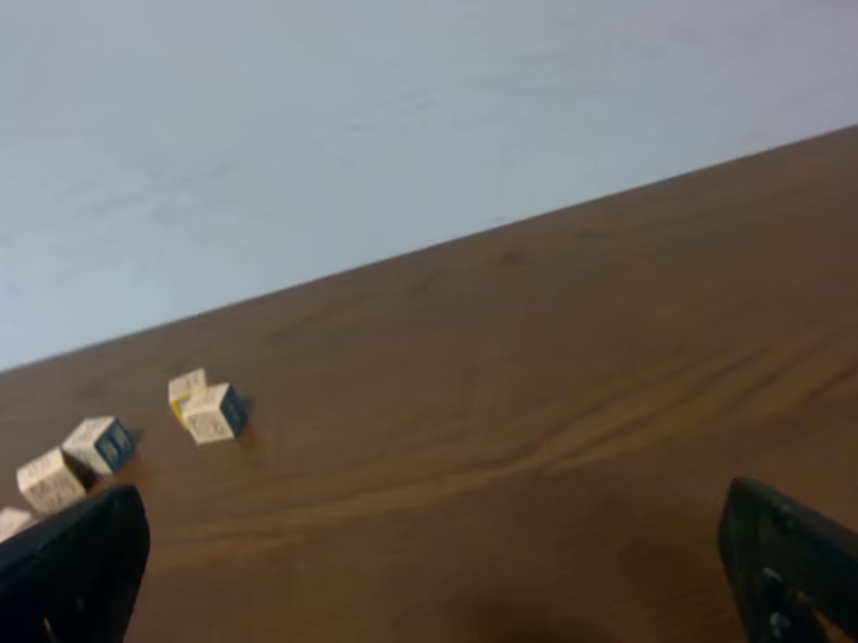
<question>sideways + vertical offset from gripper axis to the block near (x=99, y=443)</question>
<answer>234 millimeters to the left, then 182 millimeters down</answer>
